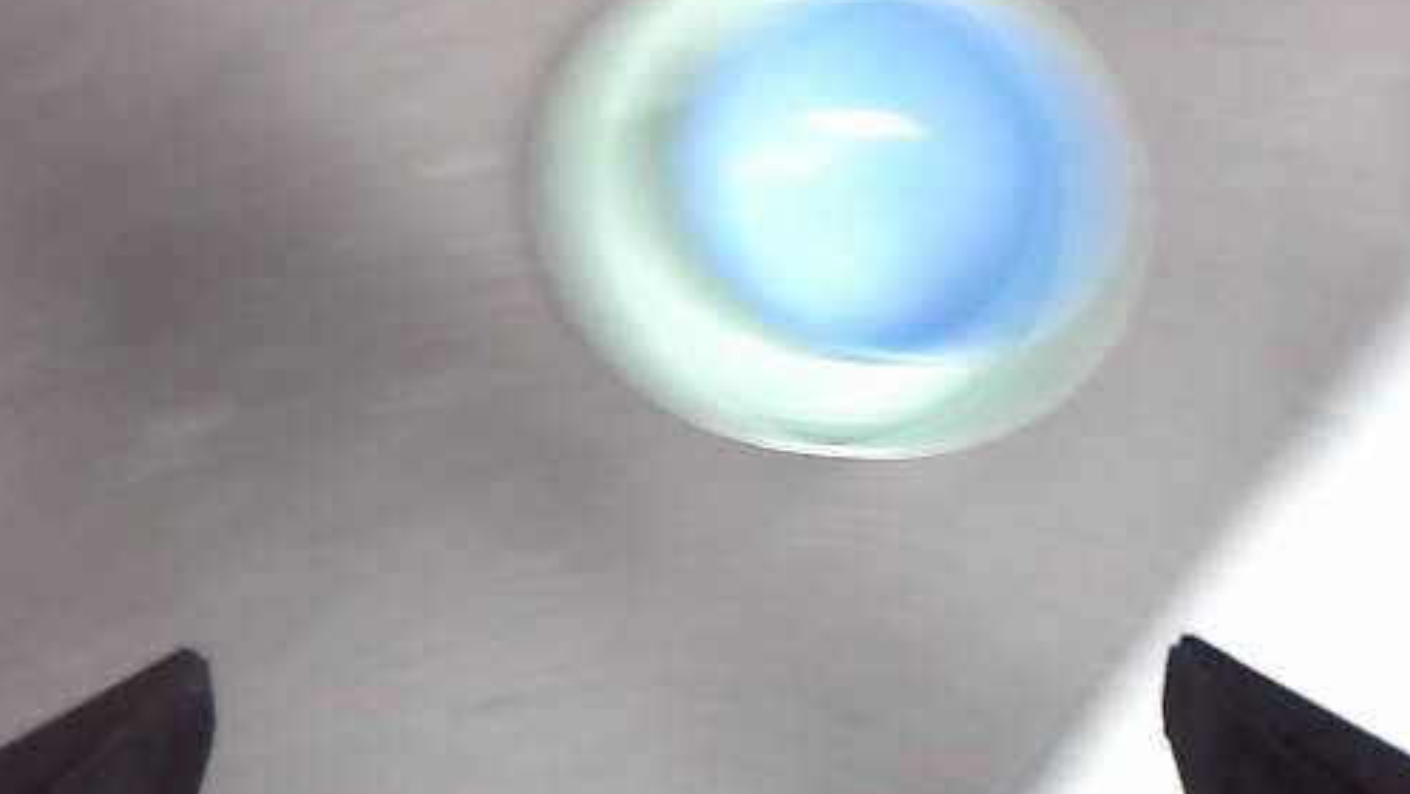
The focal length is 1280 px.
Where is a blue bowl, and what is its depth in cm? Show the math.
Position in the image: (875, 177)
Endpoints: (669, 185), (1060, 162)
Apparent size = sqrt((1060 - 669)^2 + (185 - 162)^2) = 392 px
Real size ≈ 14.0 cm
Depth = focal length * real size / apparent size = 1280 * 14.0 / 392 = 45.7 cm
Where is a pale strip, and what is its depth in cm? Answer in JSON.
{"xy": [1297, 653], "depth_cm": 46.4}
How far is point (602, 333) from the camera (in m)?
0.45
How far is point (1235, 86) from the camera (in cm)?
53.5
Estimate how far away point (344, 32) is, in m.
0.48
